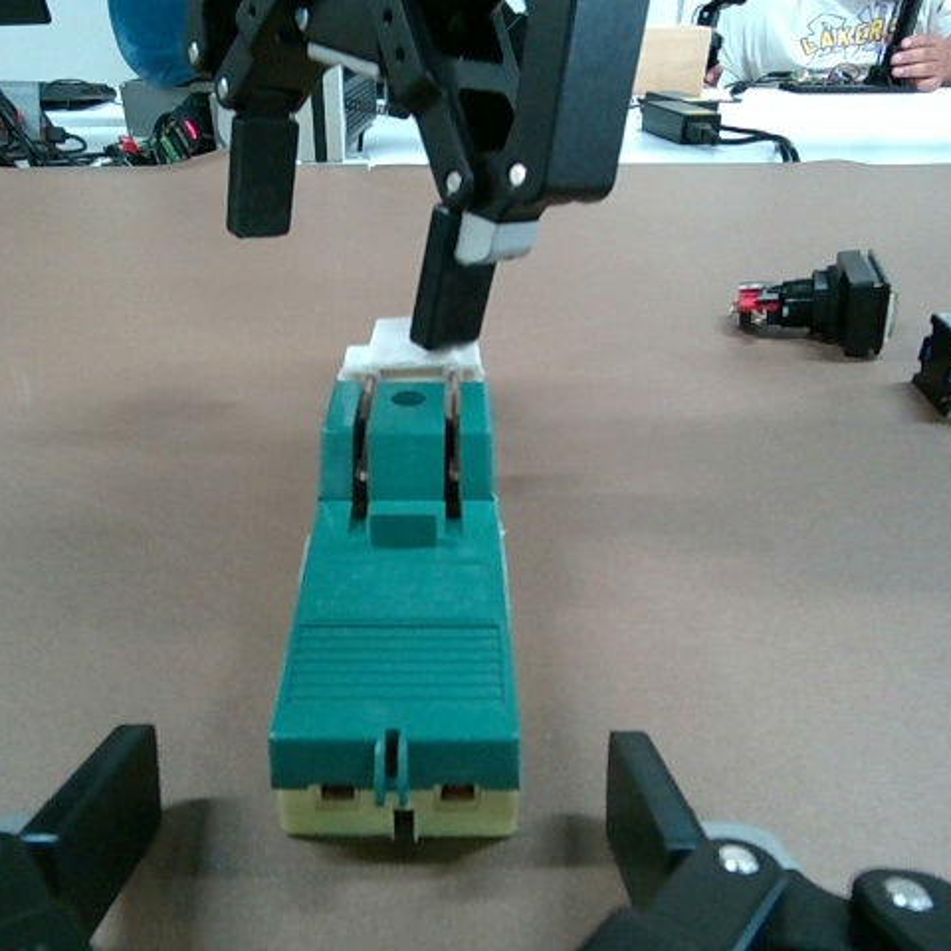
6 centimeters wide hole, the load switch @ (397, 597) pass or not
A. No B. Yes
B. Yes
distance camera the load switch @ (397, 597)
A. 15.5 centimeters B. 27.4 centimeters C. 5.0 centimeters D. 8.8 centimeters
A. 15.5 centimeters
